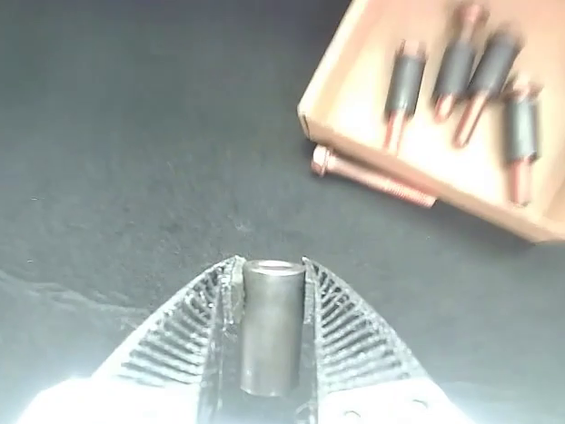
**The grey metal sleeve at (x=272, y=335) — depth? A rough figure will do. Use a full sentence.**
From the viewpoint of this photo, the grey metal sleeve at (x=272, y=335) is 0.12 m away.

**Depth-wise, which is further back, the cardboard box at (x=358, y=83) or the point at (x=113, y=107)? Use a full sentence.**
Between the cardboard box at (x=358, y=83) and the point at (x=113, y=107), the greater distance from the camera belongs to the point at (x=113, y=107).

**What's the z-distance of the bare copper bolt at (x=371, y=177) from the camera? A rough figure will do. Use a full sentence.**
The estimated depth of the bare copper bolt at (x=371, y=177) from the camera is 0.25 m.

**Give me the range from the camera to the point at (x=268, y=371). A rough figure will do. Use a full sentence.**
The distance between the lens and the point at (x=268, y=371) is 0.12 m.

**Need depth of the point at (x=530, y=47) from the camera. A rough figure will do. Use a full sentence.**
Seen from the camera, the point at (x=530, y=47) lies at a depth of 0.25 m.

**Camera-to-point at (x=350, y=389) range? A rough figure will do. Use a full sentence.**
The distance from the camera to the point at (x=350, y=389) is 0.08 m.

**Tell me the distance from the viewpoint to the point at (x=159, y=258). A rough figure will do. Use a full sentence.**
Measured from the camera, the point at (x=159, y=258) is 0.29 m away.

